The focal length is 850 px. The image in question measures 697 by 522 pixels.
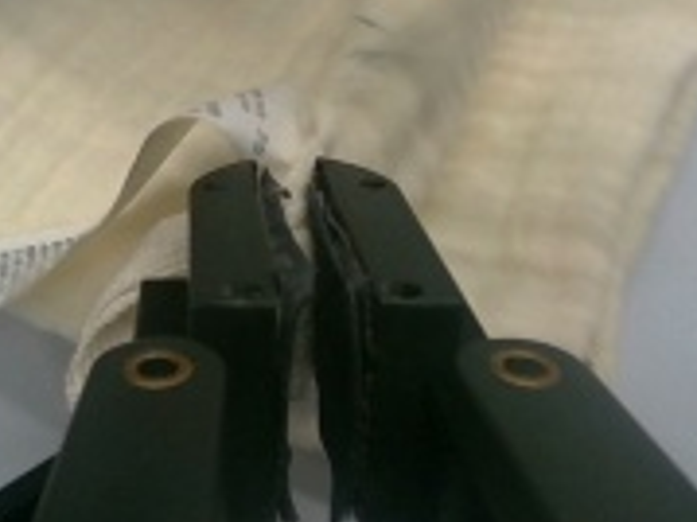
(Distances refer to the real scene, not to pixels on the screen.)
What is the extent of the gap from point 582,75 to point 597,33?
1.2 centimetres

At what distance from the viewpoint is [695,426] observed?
0.14 metres

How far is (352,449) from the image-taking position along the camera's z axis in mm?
82

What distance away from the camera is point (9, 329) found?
0.14m

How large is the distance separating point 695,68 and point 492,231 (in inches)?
2.40

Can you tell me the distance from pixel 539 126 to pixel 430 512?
0.09m

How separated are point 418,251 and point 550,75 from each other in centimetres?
9.4

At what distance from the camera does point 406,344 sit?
0.256ft

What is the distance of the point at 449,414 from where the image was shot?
7.4 centimetres

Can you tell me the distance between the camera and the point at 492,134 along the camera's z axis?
0.519 feet

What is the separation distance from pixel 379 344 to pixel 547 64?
108 mm

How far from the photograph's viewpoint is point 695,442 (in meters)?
0.14

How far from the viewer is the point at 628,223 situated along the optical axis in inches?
5.98

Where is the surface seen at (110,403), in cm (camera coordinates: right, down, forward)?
(-1.9, 1.1, 6.6)

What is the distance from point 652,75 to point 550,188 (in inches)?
1.54

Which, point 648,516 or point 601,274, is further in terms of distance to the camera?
point 601,274

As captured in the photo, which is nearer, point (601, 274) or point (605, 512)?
point (605, 512)

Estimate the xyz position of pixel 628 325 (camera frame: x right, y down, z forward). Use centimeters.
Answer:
(4.3, 1.0, 14.3)

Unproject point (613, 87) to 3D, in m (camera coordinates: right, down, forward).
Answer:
(0.048, -0.032, 0.163)

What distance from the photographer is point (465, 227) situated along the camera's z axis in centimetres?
14.2
